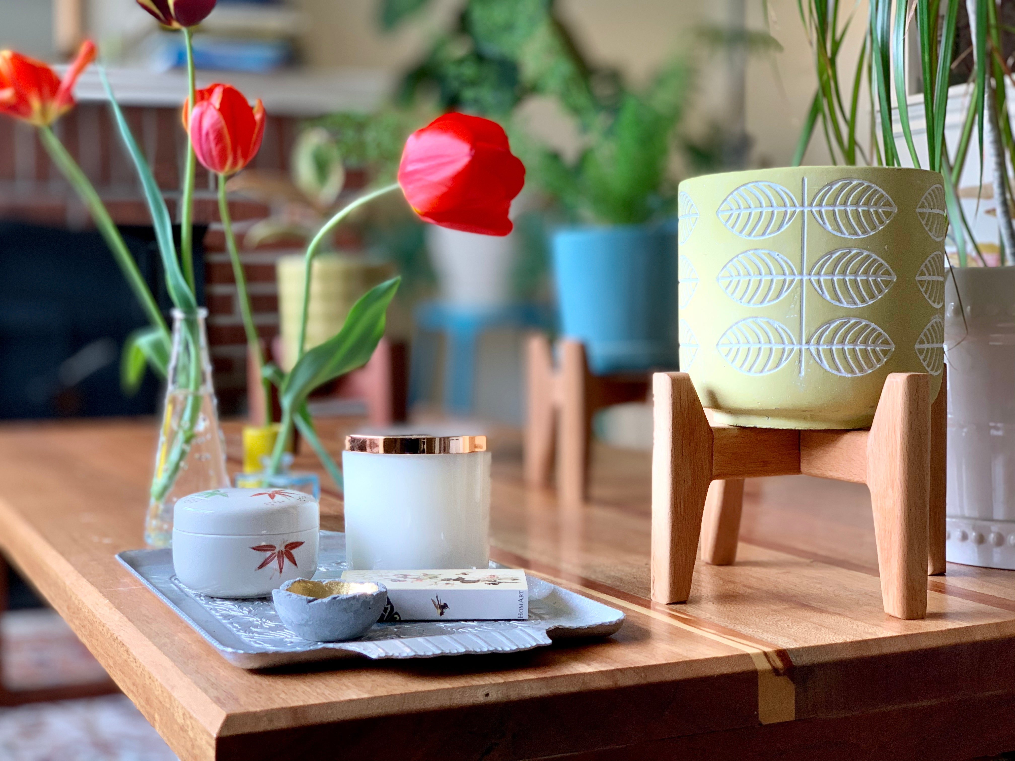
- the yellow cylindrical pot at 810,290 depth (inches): 43.8
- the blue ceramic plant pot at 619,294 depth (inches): 75.0
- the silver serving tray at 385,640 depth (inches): 38.7
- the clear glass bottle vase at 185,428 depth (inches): 52.6
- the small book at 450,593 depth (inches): 40.9
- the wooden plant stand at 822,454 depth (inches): 45.5
